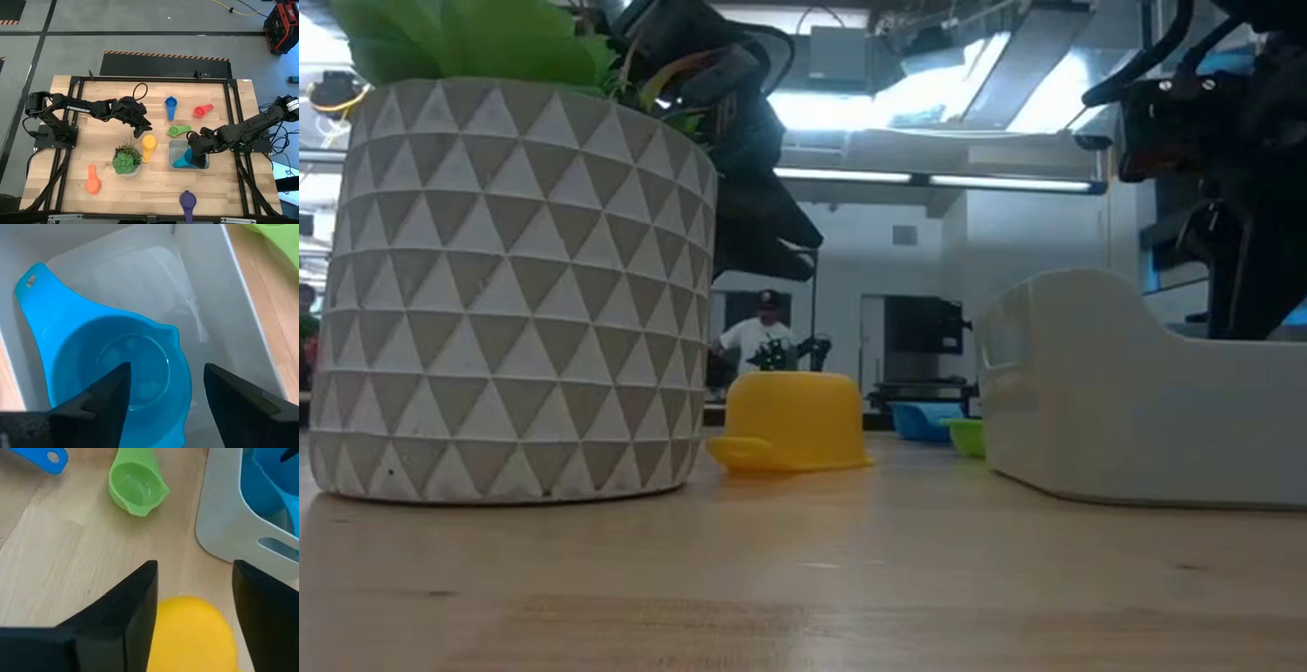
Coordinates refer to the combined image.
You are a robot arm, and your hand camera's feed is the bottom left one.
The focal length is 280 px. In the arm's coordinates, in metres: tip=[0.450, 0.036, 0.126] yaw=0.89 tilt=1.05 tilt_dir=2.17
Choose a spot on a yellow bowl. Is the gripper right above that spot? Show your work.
Yellow bowl: pixel (191, 635)
Spot straight below the gripper: (106, 640)
Error right in the image ≈ 0.045 m
Error up in the image ≈ -0.003 m
Image right, in the arm's axes = (cos(yaw), sin(yaw)) = (cos(0.89), sin(0.89)) = (0.629, 0.777)
Image up, in the arm's axes = (-sin(yaw), cos(yaw)) = (-0.777, 0.629)
Move = error right × image right + error up × image up = 0.045 × (0.629, 0.777) + (-0.003) × (-0.777, 0.629) = (0.031, 0.033) m
Target = tip + move = (0.450, 0.036) + (0.031, 0.033) = (0.481, 0.069) m
Length of the move = √(0.031² + 0.033²) = 0.045 m
Lined up (within 0.02 m)? 0.045 ≥ 0.02, so no
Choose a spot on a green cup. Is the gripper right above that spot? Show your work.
Green cup: pixel (136, 485)
Spot straight below the gripper: (106, 640)
Error right in the image ≈ 0.005 m
Error up in the image ≈ 0.139 m
Image right, in the arm's axes = (cos(yaw), sin(yaw)) = (cos(0.89), sin(0.89)) = (0.629, 0.777)
Image up, in the arm's axes = (-sin(yaw), cos(yaw)) = (-0.777, 0.629)
Move = error right × image right + error up × image up = 0.005 × (0.629, 0.777) + 0.139 × (-0.777, 0.629) = (-0.105, 0.091) m
Target = tip + move = (0.450, 0.036) + (-0.105, 0.091) = (0.345, 0.127) m
Length of the move = √((-0.105)² + 0.091²) = 0.139 m
Lined up (within 0.02 m)? 0.139 ≥ 0.02, so no
